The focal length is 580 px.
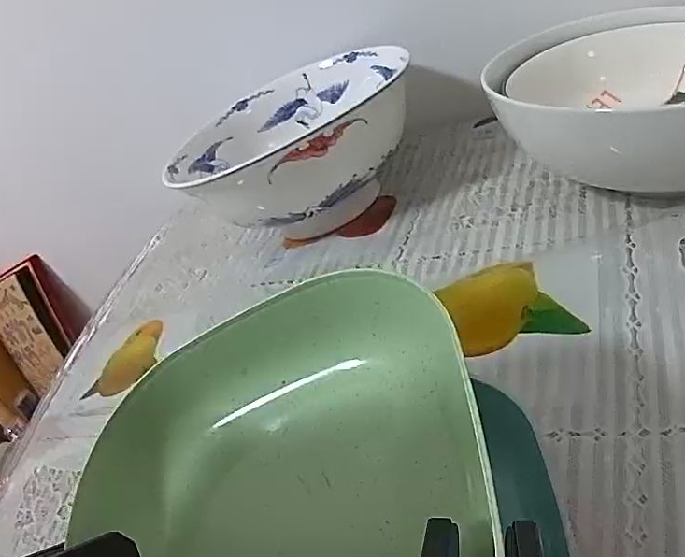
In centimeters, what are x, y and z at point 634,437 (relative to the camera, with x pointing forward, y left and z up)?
(17.0, -9.7, -5.2)

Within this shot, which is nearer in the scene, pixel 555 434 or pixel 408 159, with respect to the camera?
pixel 555 434

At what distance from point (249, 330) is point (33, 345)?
2.315 feet

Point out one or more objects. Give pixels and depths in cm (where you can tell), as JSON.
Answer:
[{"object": "green plate", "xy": [282, 472], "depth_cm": 16.7}, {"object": "teal plate", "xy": [520, 464]}]

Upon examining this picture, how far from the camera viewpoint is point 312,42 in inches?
17.47

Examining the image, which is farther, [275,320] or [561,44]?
[561,44]

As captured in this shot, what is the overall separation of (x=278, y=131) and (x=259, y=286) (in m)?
0.150

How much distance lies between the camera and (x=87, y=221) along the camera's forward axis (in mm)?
652

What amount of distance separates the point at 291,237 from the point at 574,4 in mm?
259

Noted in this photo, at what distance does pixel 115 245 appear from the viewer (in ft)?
2.176

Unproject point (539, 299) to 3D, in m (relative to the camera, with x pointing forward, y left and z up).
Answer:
(0.234, -0.083, -0.008)

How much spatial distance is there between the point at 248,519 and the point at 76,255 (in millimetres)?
631

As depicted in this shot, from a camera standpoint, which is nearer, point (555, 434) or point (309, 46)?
point (555, 434)

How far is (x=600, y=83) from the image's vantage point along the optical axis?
0.342 metres

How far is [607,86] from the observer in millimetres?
341

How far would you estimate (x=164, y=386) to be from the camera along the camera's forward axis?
0.631 ft

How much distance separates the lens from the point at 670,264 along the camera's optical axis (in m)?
0.219

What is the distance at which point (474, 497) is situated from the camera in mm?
128
